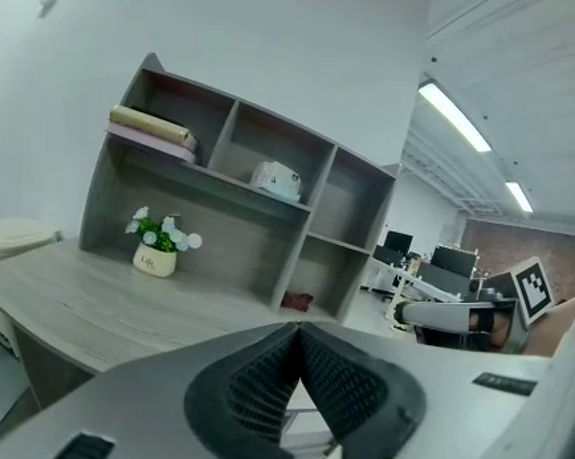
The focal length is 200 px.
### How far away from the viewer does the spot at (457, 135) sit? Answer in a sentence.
From the viewpoint of this photo, the spot at (457, 135) is 2.04 m away.

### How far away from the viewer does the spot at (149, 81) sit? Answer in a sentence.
From the viewpoint of this photo, the spot at (149, 81) is 0.45 m away.

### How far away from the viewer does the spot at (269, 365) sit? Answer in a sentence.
From the viewpoint of this photo, the spot at (269, 365) is 0.08 m away.

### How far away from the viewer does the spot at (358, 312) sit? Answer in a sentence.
From the viewpoint of this photo, the spot at (358, 312) is 2.59 m away.

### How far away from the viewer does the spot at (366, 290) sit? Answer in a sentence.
From the viewpoint of this photo, the spot at (366, 290) is 3.73 m away.

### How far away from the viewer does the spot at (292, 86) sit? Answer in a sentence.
From the viewpoint of this photo, the spot at (292, 86) is 0.62 m away.

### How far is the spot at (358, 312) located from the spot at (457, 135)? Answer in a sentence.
The Euclidean distance from the spot at (358, 312) to the spot at (457, 135) measures 2.87 m.

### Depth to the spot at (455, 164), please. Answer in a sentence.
The spot at (455, 164) sits 2.72 m from the camera.

